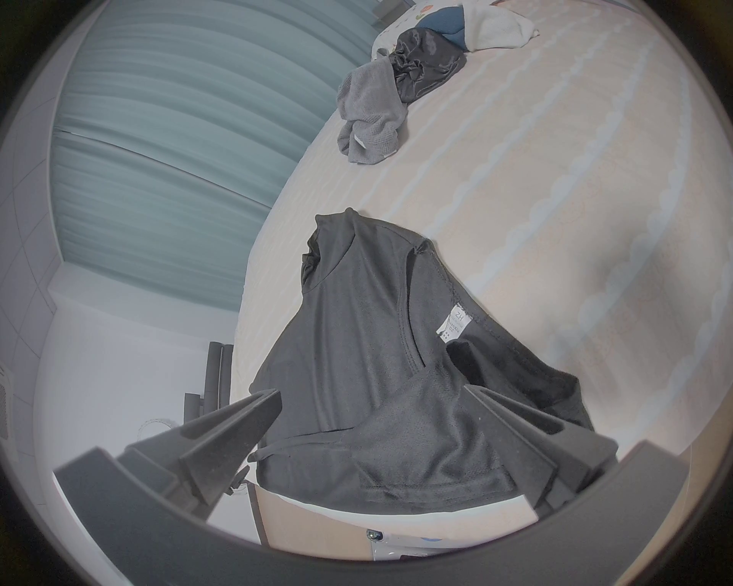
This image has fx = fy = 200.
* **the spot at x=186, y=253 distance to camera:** 1509 millimetres
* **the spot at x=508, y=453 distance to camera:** 49 millimetres
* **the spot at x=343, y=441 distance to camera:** 203 millimetres
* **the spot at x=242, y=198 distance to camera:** 1338 millimetres
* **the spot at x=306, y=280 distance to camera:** 363 millimetres
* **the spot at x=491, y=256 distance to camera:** 144 millimetres
